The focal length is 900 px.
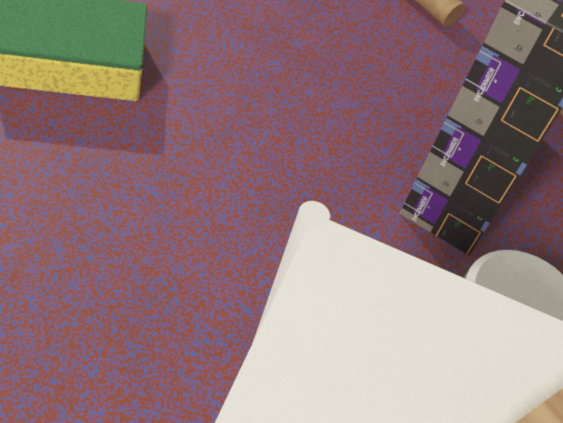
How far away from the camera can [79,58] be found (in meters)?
0.634

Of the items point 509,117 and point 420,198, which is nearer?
point 509,117

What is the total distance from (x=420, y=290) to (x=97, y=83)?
0.399m

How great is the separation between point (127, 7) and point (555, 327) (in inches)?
17.91

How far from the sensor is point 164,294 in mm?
576

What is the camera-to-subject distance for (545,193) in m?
0.697

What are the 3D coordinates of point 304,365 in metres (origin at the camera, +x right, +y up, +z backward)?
(0.007, -0.050, -0.292)

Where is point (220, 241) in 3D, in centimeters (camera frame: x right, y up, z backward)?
(-4.1, -2.0, -61.0)

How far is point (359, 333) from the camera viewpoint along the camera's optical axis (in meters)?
0.304

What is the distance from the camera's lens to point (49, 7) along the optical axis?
65.9 cm

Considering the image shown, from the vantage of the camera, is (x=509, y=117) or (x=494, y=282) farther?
(x=509, y=117)

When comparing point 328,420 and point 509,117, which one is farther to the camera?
point 509,117

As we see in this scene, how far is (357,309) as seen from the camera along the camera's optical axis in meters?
0.309

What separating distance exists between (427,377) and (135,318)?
29.8cm

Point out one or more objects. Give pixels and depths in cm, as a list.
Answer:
- sponge [68,43]: 64.0 cm
- box [510,103]: 54.3 cm

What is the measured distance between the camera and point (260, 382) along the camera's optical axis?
0.936 feet

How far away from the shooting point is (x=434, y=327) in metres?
0.311

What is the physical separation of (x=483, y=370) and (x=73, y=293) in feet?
1.070
